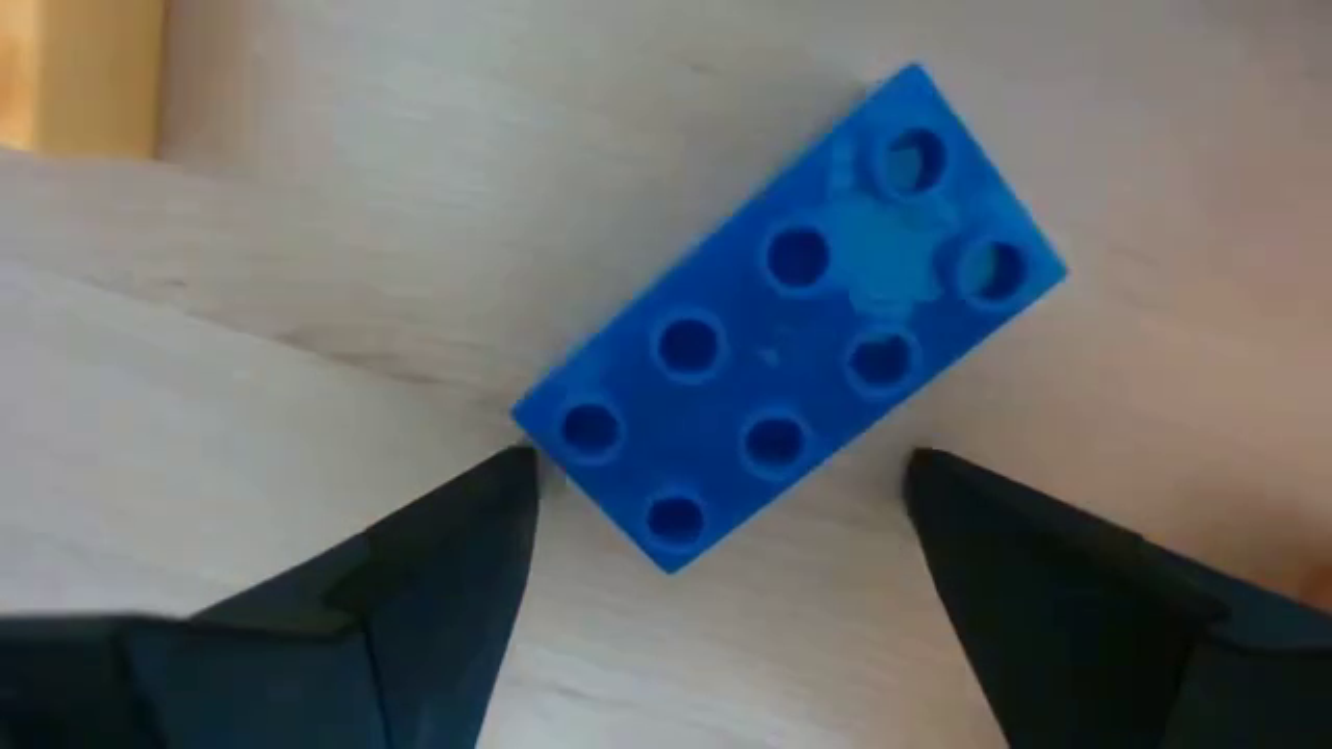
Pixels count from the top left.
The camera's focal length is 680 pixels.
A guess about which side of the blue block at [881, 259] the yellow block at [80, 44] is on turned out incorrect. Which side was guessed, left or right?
Right
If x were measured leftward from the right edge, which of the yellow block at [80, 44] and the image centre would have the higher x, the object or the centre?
The object
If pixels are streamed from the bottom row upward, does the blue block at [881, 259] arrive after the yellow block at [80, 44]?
No
